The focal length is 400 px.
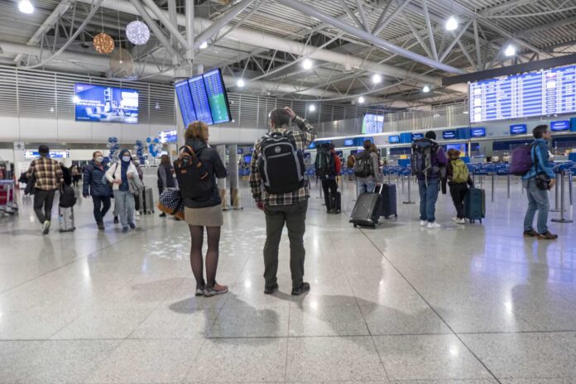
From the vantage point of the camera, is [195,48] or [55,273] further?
[195,48]

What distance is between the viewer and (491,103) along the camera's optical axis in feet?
45.9

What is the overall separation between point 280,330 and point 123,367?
1029 mm

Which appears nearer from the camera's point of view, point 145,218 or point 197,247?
point 197,247

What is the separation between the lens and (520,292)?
11.5 feet

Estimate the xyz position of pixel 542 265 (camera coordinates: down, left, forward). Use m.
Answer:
(0.80, -2.79, 4.38)

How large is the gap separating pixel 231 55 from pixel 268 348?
19.0 meters

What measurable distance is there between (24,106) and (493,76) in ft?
71.6

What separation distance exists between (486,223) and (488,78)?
28.0ft

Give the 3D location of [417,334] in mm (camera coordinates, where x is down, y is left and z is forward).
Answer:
(967, -877, 2705)

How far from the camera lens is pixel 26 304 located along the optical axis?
3523 mm

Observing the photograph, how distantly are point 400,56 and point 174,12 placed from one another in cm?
1523

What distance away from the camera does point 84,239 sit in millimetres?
6852

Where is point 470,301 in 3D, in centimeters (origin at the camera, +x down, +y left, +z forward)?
(91, -152, 332)

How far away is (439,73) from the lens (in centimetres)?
2592

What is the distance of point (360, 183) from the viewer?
837cm

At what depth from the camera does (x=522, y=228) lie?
666 cm

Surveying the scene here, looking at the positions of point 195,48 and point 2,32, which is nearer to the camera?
point 195,48

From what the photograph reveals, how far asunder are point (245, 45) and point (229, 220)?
1231cm

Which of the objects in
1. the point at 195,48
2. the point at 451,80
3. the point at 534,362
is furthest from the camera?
the point at 451,80

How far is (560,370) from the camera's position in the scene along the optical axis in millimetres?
2193

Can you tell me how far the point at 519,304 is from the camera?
3.22m

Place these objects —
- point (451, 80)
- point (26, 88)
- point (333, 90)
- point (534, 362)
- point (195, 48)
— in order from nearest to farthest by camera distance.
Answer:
point (534, 362) < point (195, 48) < point (451, 80) < point (26, 88) < point (333, 90)
